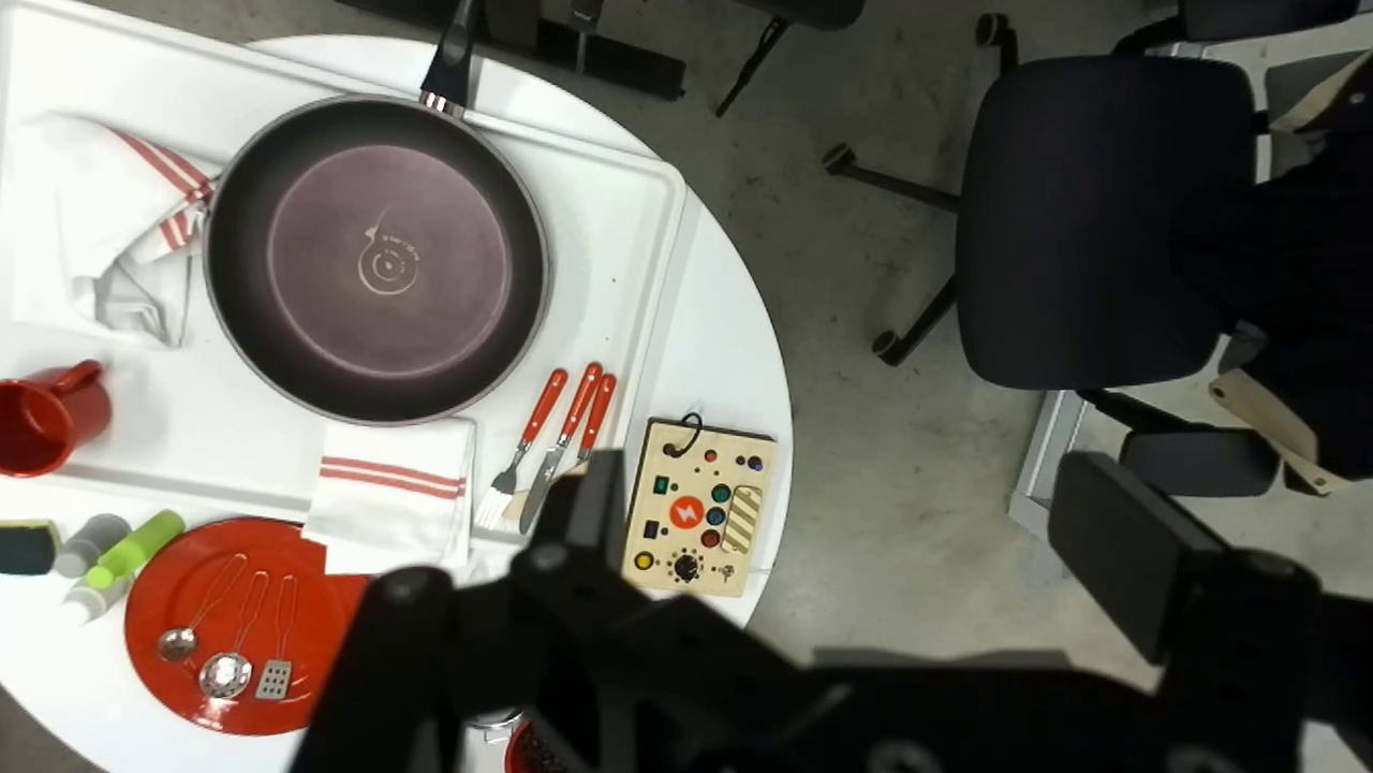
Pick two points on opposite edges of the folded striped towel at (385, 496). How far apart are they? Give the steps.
True size ≈ 15.9 cm
Endpoints: (313, 496), (471, 496)
Apparent size = 471 - 313 = 158 px
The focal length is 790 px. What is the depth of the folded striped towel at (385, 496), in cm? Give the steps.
Distance from the camera = focal length * true size / apparent size = 790 * 15.9 / 158 = 79.5 cm
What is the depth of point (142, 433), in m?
0.79
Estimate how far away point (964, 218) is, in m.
1.18
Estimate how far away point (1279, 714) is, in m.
0.08
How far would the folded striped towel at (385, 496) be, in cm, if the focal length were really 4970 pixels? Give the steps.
Distance from the camera = focal length * true size / apparent size = 4970 * 15.9 / 158 = 500.1 cm
